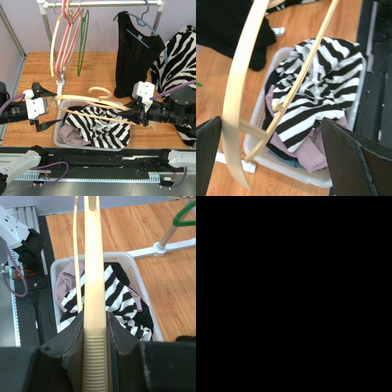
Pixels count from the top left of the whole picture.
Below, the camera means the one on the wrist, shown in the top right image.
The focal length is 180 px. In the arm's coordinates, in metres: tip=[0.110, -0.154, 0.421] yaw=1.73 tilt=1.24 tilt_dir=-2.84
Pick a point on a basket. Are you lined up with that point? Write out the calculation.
Basket: at (300, 173)
Where the gripper would land if lowered straight down: (328, 151)
Error right in the image ≈ -0.058 m
Error up in the image ≈ -0.058 m
Image right, in the arm's axes = (cos(yaw), sin(yaw)) = (cos(1.73), sin(1.73)) = (-0.159, 0.987)
Image up, in the arm's axes = (-sin(yaw), cos(yaw)) = (-0.987, -0.159)
Move = error right × image right + error up × image up = -0.058 × (-0.159, 0.987) + (-0.058) × (-0.987, -0.159) = (0.066, -0.048) m
New position = tip + move = (0.110, -0.154) + (0.066, -0.048) = (0.176, -0.202) m
Length of the move = √(0.066² + (-0.048)²) = 0.082 m
Lined up (within 0.02 m)? 0.082 ≥ 0.02, so no
